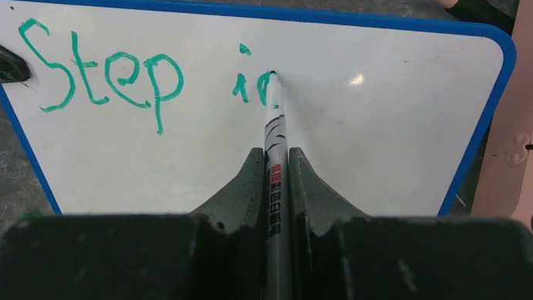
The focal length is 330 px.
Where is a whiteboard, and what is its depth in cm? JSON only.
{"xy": [140, 131], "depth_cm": 21.5}
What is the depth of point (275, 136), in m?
0.146
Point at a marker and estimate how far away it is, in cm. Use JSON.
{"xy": [275, 135], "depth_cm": 14.6}
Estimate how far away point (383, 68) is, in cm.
17.2
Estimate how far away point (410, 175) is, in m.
0.202
